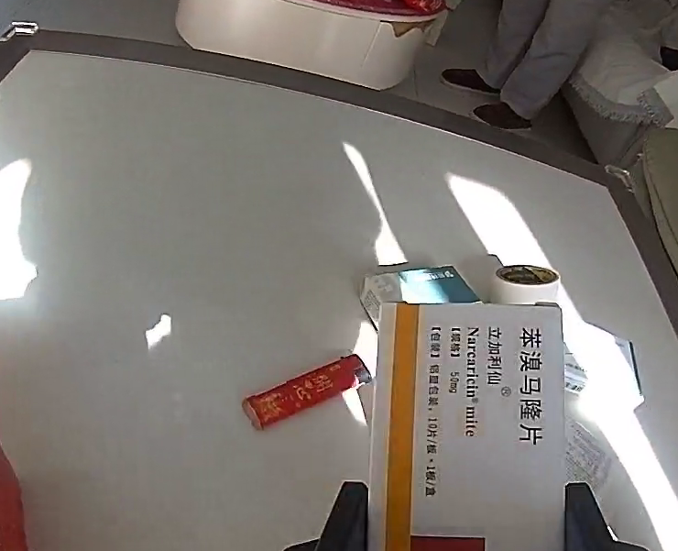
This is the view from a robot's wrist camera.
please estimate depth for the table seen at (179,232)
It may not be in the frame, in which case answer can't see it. 366 mm
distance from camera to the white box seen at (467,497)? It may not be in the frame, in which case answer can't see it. 106 mm
